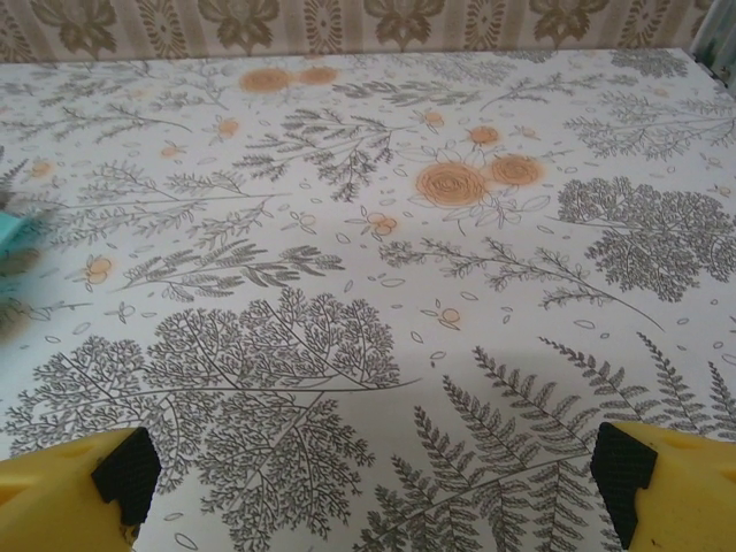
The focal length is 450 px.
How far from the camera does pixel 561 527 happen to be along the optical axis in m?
0.148

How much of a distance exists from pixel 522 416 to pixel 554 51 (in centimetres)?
32.5

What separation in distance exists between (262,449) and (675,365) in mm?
170

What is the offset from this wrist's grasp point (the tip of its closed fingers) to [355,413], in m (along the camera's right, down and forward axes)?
(-0.007, 0.018, 0.081)

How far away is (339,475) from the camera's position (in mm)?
160

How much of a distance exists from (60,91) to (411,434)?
1.208 ft

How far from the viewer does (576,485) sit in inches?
6.13

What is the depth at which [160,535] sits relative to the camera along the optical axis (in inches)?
5.83

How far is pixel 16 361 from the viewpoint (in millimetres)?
191

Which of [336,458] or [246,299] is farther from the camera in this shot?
[246,299]

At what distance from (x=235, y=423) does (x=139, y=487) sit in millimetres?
86

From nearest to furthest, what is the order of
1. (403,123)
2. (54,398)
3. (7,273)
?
(54,398) < (7,273) < (403,123)

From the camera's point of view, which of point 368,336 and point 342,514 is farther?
point 368,336

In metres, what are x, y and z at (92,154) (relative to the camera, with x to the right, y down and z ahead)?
(-0.181, -0.078, 0.288)

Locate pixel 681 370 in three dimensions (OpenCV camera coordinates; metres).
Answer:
(0.128, 0.039, 0.183)

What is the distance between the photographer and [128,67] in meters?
0.365

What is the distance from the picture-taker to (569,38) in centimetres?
40.5

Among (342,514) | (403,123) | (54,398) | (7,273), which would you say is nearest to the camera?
(342,514)

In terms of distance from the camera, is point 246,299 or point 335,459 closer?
point 335,459

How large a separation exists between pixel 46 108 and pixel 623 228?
395 mm

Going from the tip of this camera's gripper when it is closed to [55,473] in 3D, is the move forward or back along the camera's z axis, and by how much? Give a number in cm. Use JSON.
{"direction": "back", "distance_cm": 2.2}

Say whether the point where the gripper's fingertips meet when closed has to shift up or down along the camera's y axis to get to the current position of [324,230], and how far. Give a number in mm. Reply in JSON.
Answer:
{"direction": "up", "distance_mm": 60}

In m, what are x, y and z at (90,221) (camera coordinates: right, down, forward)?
(-0.156, -0.030, 0.247)

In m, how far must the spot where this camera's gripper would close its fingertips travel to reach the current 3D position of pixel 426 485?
0.076

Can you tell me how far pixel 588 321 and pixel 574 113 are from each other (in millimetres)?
179

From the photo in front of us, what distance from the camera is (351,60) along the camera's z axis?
366 millimetres

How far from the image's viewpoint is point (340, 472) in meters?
0.161
